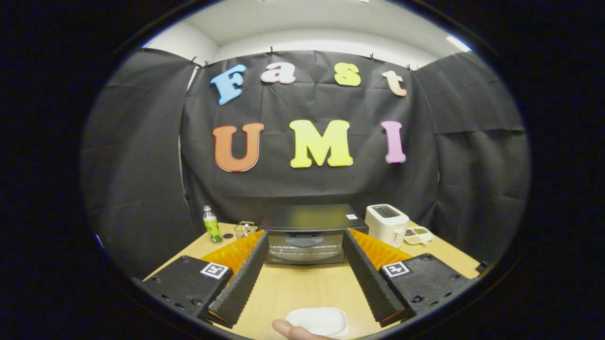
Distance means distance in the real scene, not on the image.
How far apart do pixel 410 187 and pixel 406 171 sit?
130 mm

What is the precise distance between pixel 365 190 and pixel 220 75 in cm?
133.6

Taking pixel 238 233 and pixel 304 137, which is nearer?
pixel 238 233

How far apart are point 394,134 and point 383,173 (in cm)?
30.4

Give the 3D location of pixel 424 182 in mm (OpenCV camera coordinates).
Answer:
(820, 53, 846)

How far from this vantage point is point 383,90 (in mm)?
853

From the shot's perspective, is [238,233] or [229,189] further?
[229,189]

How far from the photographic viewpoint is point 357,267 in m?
0.09

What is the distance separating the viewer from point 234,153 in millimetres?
782

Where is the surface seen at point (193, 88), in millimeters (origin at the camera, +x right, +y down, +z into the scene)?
(-836, -749, 711)

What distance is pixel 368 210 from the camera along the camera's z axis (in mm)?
602

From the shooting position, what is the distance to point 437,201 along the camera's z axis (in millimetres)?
833

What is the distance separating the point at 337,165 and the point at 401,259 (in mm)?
761

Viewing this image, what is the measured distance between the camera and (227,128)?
2.560 feet

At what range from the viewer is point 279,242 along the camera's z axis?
40.2cm

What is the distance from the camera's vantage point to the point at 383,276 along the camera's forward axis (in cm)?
6.1

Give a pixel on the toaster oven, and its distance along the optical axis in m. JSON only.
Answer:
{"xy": [307, 234], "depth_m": 0.392}

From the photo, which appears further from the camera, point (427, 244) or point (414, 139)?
point (414, 139)
